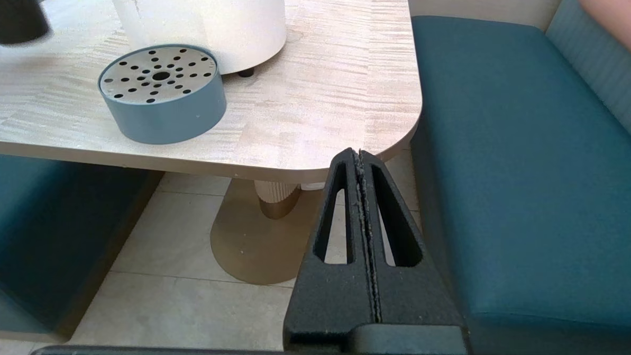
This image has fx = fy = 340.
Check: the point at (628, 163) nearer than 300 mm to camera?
no
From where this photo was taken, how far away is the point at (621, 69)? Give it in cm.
approx. 92.0 cm
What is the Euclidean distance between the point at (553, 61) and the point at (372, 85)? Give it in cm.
approx. 96.5 cm
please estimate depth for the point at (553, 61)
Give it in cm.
approx. 106.2 cm
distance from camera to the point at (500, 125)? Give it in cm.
approx. 85.5 cm
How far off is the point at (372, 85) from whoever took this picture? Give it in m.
approx. 0.440 m
